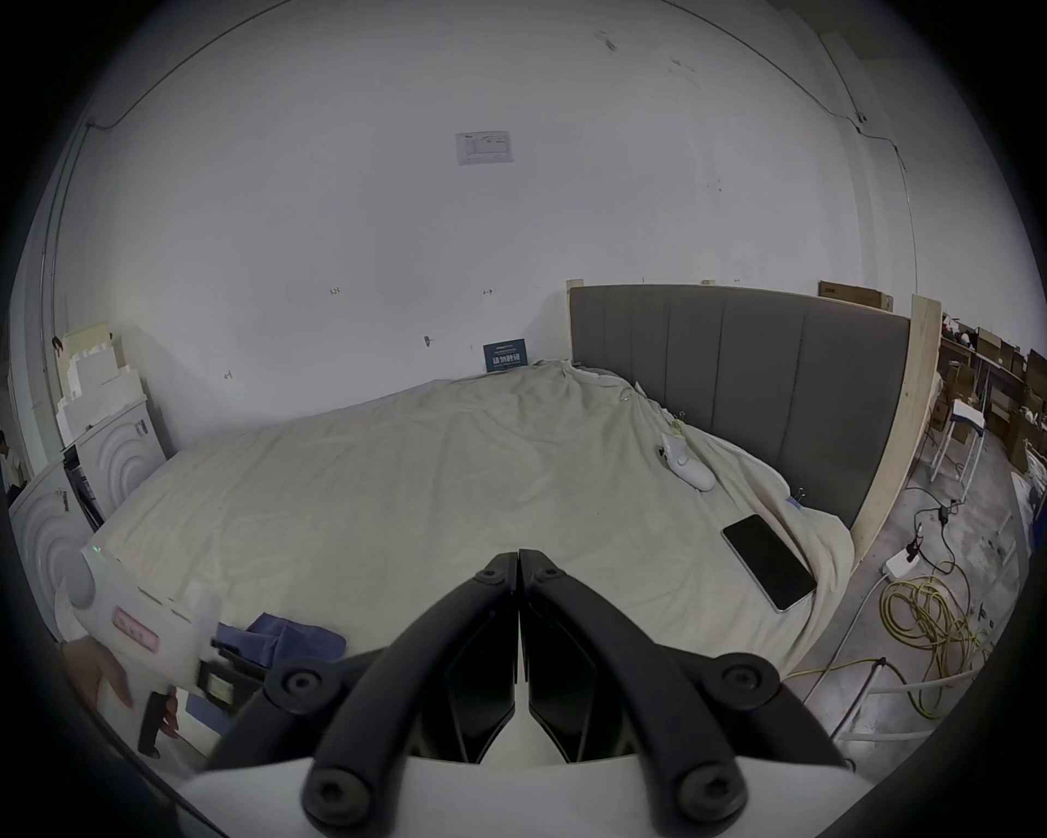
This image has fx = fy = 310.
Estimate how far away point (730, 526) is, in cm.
35.5
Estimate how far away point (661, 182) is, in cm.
112.2
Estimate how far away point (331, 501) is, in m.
0.52
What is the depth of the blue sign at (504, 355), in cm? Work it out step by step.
Real size ≈ 17.2 cm
Edge pixels: (485, 359), (525, 352)
Size in pixels = sqrt((525 - 485)^2 + (359 - 352)^2) = 41 px
Depth = focal length * real size / size in pixels = 310 * 17.2 / 41 = 130.0 cm
